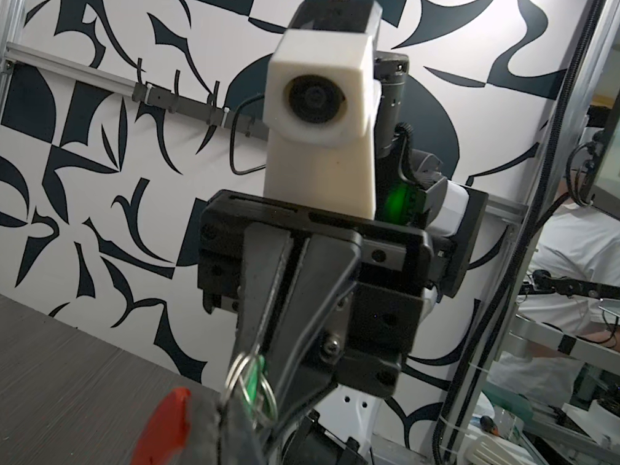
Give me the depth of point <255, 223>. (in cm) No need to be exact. 18 centimetres
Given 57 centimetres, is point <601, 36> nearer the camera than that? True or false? false
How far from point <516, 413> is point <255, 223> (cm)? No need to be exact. 103 centimetres
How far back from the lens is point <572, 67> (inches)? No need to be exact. 29 inches
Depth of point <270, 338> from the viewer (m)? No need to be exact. 0.15 metres
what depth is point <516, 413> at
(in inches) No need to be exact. 41 inches
